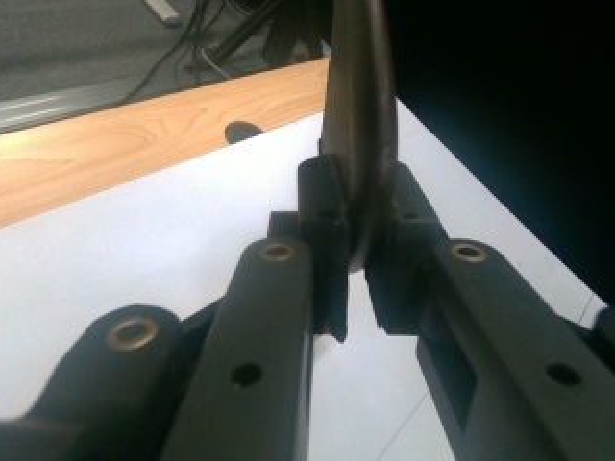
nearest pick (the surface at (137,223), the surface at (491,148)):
The surface at (137,223).
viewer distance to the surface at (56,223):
31.6 cm.
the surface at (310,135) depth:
48.2 cm.
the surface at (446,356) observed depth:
7.9 cm.
